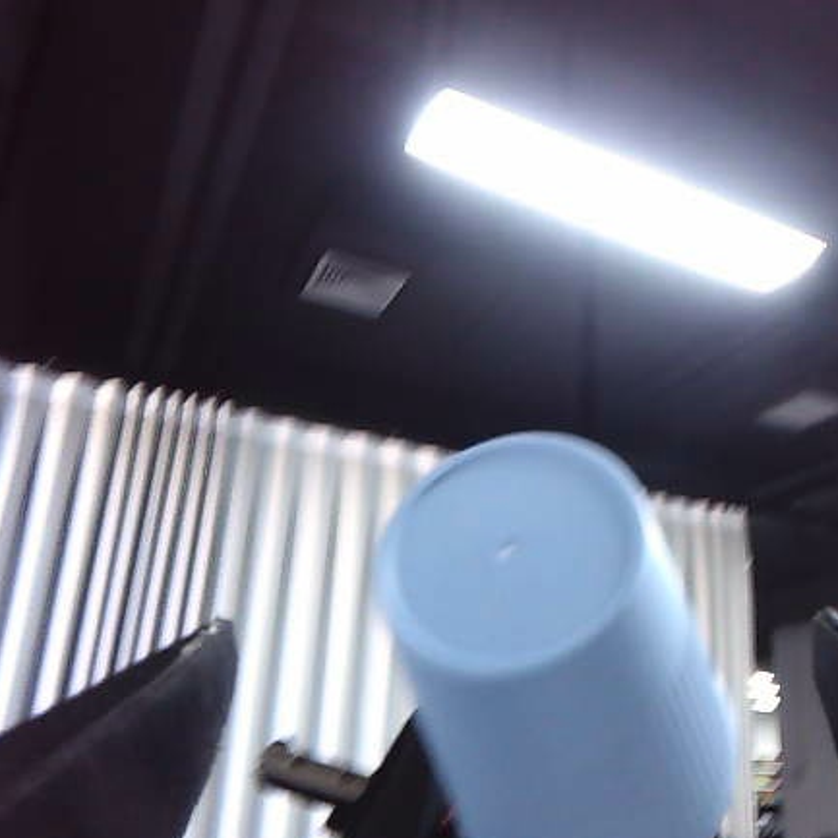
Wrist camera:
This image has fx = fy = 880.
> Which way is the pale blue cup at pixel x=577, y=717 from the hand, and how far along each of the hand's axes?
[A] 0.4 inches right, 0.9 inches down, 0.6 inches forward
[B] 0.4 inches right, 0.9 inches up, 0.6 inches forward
[A] 0.4 inches right, 0.9 inches down, 0.6 inches forward
